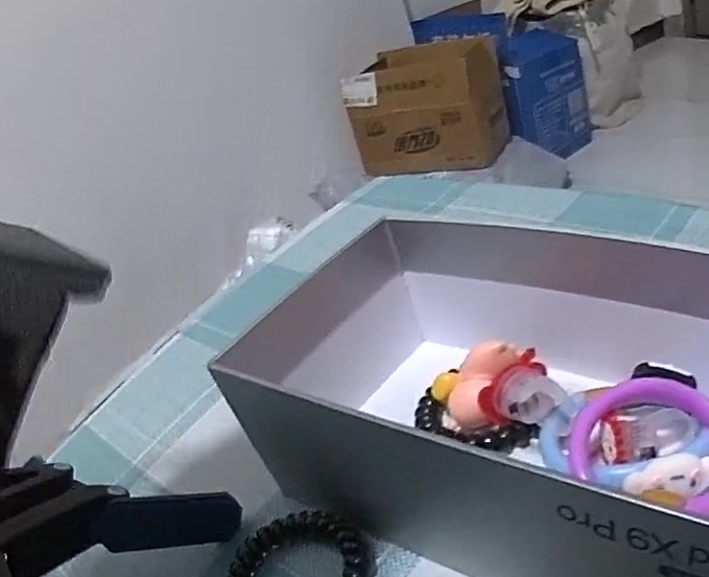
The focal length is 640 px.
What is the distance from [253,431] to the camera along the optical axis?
0.214 m

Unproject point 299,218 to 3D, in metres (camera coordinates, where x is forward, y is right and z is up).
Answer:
(1.298, -0.114, 0.142)

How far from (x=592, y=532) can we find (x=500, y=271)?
4.95 inches

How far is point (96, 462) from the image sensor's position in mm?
296

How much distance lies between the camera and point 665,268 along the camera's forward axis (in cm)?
18.3

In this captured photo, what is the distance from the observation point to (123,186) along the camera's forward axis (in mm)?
1046

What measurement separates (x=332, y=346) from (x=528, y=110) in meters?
1.176

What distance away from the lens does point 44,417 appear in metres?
0.999

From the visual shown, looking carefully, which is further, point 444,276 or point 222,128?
point 222,128

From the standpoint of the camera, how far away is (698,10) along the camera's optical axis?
83.53 inches

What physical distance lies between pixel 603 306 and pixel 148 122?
99.8cm

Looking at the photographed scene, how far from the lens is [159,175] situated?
1083 millimetres

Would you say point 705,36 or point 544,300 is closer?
point 544,300

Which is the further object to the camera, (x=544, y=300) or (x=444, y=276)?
(x=444, y=276)

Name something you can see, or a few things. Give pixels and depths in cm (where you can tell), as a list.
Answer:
- purple ring (699, 404)
- box (594, 560): 12.6 cm
- tie (321, 523)

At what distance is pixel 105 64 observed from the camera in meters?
0.974

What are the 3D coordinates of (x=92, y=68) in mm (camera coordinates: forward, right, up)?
(961, -439, 379)

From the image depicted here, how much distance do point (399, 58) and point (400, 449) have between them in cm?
121.8
